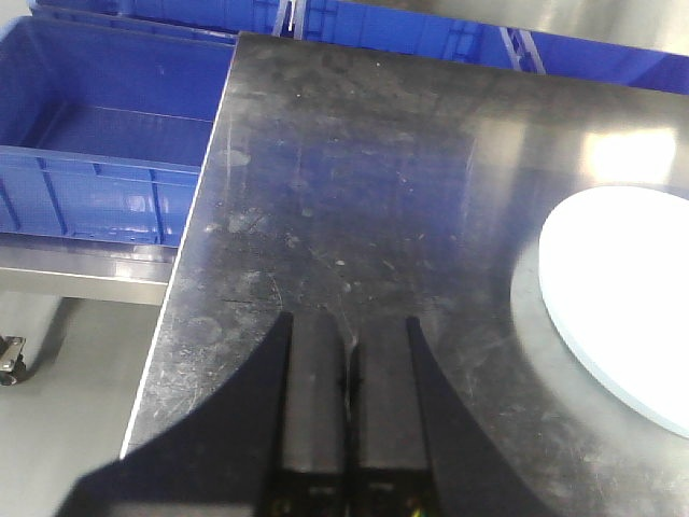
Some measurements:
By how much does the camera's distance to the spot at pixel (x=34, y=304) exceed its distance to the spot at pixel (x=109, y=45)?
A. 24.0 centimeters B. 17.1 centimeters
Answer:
A. 24.0 centimeters
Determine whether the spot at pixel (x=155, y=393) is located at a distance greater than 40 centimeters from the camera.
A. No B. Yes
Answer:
A. No
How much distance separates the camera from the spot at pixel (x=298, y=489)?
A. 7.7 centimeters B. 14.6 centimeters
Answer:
A. 7.7 centimeters
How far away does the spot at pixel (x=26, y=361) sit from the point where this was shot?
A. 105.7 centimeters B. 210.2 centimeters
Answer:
A. 105.7 centimeters
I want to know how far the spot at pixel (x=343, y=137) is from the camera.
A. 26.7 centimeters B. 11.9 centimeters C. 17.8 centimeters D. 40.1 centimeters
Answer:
D. 40.1 centimeters
